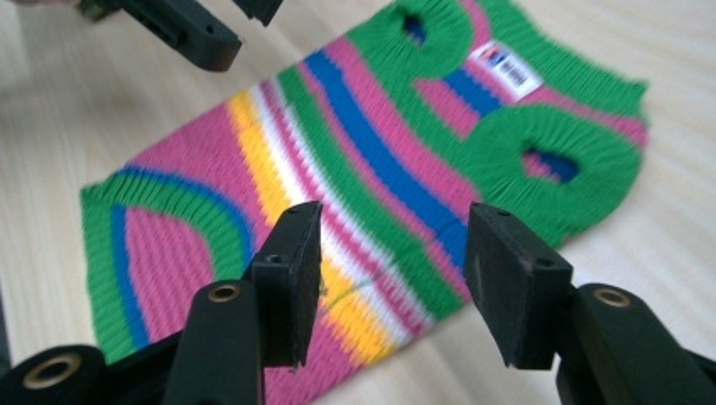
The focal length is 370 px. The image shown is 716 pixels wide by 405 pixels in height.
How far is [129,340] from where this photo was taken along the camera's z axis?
169mm

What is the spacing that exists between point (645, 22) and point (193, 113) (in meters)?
0.253

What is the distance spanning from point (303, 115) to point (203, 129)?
6.0 cm

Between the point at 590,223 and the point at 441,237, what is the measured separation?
5.9 cm

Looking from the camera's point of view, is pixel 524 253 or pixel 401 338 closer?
pixel 524 253

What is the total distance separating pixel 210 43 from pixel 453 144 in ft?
0.369

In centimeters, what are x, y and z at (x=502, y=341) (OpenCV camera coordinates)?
(3.2, 3.1, 8.1)

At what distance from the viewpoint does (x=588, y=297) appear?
2.56 inches

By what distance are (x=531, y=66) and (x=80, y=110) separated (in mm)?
283

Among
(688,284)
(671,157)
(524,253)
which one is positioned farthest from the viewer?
(671,157)

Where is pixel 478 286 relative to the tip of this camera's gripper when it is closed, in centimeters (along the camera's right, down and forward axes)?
(2.2, 1.5, -1.8)

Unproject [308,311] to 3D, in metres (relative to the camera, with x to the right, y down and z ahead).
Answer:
(-0.011, 0.025, 0.082)

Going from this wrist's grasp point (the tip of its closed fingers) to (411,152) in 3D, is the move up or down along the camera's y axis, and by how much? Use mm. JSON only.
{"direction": "up", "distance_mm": 30}

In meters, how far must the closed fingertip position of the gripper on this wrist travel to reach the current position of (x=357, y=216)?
0.056

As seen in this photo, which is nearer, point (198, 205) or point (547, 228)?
point (547, 228)

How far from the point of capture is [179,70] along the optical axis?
0.799 ft

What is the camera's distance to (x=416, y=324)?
0.470ft

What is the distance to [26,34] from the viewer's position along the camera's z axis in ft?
0.993

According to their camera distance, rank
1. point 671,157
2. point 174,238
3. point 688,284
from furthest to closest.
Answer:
point 174,238 > point 671,157 > point 688,284

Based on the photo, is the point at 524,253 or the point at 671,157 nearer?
the point at 524,253

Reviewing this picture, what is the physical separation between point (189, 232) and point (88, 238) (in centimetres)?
6.4

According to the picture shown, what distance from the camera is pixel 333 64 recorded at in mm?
209

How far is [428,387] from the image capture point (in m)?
0.138

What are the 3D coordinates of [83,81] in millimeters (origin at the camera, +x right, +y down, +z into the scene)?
(-196, -86, 260)

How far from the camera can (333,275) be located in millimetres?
158

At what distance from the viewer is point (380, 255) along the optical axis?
15.7 cm

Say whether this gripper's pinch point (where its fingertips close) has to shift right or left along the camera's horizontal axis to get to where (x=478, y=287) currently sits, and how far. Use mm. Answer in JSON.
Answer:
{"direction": "right", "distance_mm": 22}
